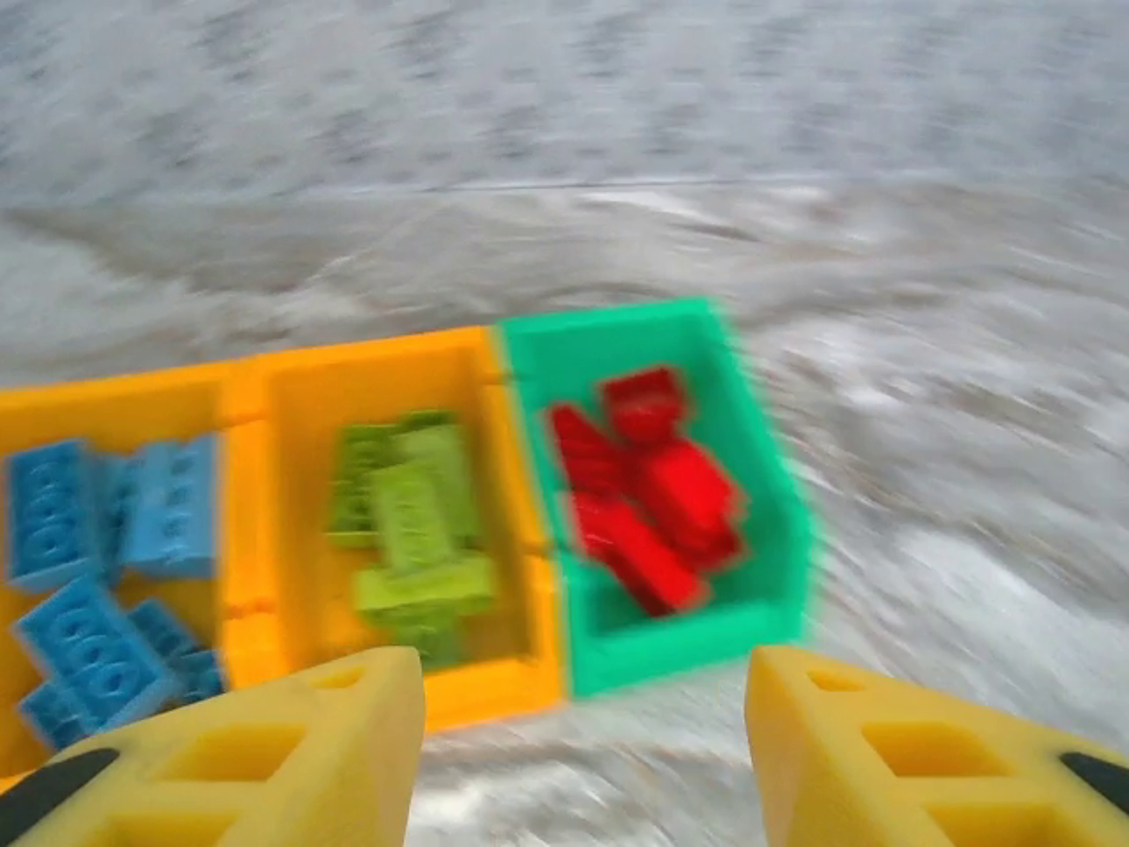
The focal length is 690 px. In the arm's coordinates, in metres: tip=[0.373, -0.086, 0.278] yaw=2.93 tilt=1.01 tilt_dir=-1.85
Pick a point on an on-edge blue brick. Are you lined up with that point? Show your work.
On-edge blue brick: at (150, 616)
Spot straight below the gripper: (526, 805)
Gap right in the image ≈ -0.176 m
Gap up in the image ≈ 0.073 m
Image right, in the arm's axes = (cos(yaw), sin(yaw)) = (cos(2.93), sin(2.93)) = (-0.978, 0.210)
Image up, in the arm's axes = (-sin(yaw), cos(yaw)) = (-0.210, -0.978)
Move = gap right × image right + gap up × image up = -0.176 × (-0.978, 0.210) + 0.073 × (-0.210, -0.978) = (0.157, -0.108) m
Goal = tip + move = (0.373, -0.086) + (0.157, -0.108) = (0.530, -0.194) m
Distance to move = √(0.157² + (-0.108)²) = 0.191 m
Lined up (within 0.02 m)? 0.191 ≥ 0.02, so no
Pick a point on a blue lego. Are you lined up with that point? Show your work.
Blue lego: at (170, 533)
Spot straight below the gripper: (526, 805)
Gap right in the image ≈ -0.170 m
Gap up in the image ≈ 0.107 m
Image right, in the arm's axes = (cos(yaw), sin(yaw)) = (cos(2.93), sin(2.93)) = (-0.978, 0.210)
Image up, in the arm's axes = (-sin(yaw), cos(yaw)) = (-0.210, -0.978)
Move = gap right × image right + gap up × image up = -0.170 × (-0.978, 0.210) + 0.107 × (-0.210, -0.978) = (0.144, -0.140) m
Goal = tip + move = (0.373, -0.086) + (0.144, -0.140) = (0.517, -0.226) m
Distance to move = √(0.144² + (-0.140)²) = 0.201 m
Lined up (within 0.02 m)? 0.201 ≥ 0.02, so no
